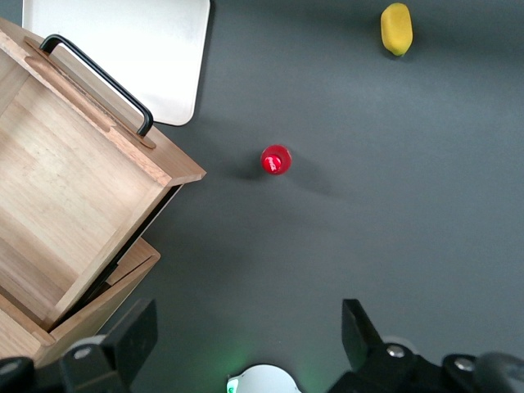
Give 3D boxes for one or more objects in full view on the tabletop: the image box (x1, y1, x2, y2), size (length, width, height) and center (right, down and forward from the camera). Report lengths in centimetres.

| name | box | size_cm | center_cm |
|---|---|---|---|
| red cup | [260, 145, 292, 175] | [4.7, 4.0, 18.7] | [2.9, -7.0, 55.6] |

